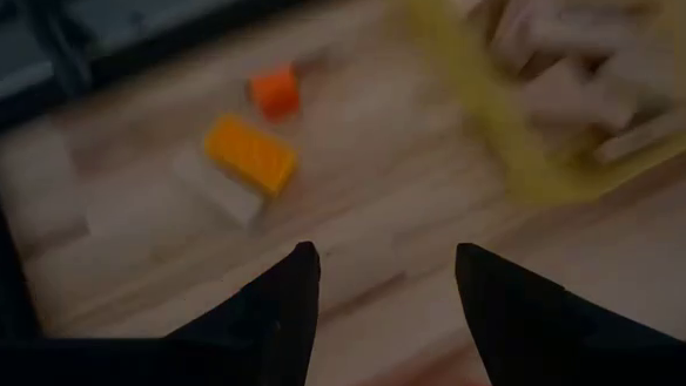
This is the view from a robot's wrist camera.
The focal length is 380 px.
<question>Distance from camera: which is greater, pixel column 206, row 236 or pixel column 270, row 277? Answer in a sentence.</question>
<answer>The more distant is pixel column 206, row 236.</answer>
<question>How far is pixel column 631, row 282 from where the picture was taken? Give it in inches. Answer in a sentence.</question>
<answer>The camera is 10.9 inches from pixel column 631, row 282.</answer>
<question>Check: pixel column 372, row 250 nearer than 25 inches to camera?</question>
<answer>Yes</answer>
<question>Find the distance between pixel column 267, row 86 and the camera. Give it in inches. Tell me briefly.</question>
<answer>11.1 inches or so.</answer>
